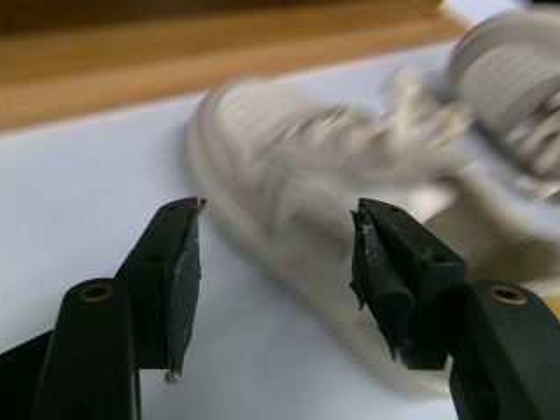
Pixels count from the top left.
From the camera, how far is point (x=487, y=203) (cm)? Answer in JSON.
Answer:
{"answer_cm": 12.9}
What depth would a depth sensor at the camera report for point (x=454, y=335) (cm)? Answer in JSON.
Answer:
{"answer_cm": 7.6}
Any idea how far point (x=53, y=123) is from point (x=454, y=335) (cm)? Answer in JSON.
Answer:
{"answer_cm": 18.6}
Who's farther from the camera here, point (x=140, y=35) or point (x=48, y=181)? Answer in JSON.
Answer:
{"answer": "point (x=140, y=35)"}
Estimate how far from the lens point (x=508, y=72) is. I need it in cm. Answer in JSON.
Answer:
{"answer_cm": 23.5}
